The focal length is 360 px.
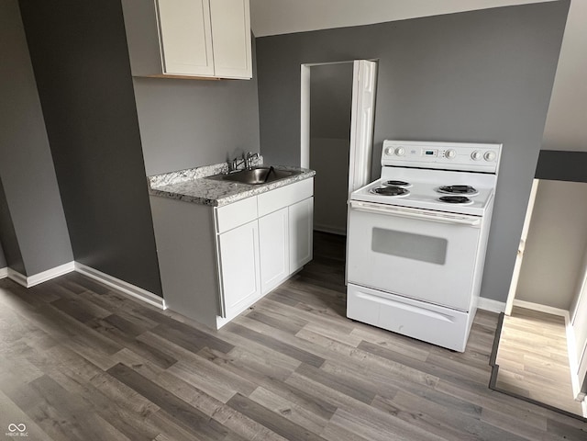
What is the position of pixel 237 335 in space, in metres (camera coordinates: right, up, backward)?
(-0.38, -0.77, -2.38)

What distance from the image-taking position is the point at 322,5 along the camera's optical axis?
8.60 ft

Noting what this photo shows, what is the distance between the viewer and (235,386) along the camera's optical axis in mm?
1957

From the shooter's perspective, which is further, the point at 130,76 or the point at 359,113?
the point at 359,113

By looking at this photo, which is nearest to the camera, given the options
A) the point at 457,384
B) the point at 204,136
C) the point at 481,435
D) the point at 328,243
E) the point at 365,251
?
the point at 481,435

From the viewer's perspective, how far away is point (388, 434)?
1.67 m

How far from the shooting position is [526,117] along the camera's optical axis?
2.26 metres

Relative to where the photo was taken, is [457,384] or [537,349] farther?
[537,349]

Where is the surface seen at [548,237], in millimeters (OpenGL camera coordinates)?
(2692, -179, -3768)

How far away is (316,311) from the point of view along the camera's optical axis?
8.73 feet

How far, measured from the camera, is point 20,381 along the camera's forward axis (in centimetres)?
199

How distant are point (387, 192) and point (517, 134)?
925 mm

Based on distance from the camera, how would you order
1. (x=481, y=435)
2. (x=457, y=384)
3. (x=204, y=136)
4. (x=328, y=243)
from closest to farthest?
(x=481, y=435) < (x=457, y=384) < (x=204, y=136) < (x=328, y=243)

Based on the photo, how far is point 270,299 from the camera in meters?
2.82

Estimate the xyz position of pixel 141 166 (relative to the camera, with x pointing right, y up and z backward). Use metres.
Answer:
(-1.00, 0.35, -2.36)

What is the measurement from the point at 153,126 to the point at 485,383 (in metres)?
2.52

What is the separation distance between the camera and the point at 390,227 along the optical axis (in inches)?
86.5

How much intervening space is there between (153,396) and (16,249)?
1993 millimetres

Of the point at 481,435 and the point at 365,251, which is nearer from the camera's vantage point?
the point at 481,435

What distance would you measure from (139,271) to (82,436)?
1257 millimetres

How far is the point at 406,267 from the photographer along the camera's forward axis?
2207 millimetres

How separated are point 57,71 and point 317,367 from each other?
9.03 ft

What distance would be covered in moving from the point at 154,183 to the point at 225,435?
1.57 metres
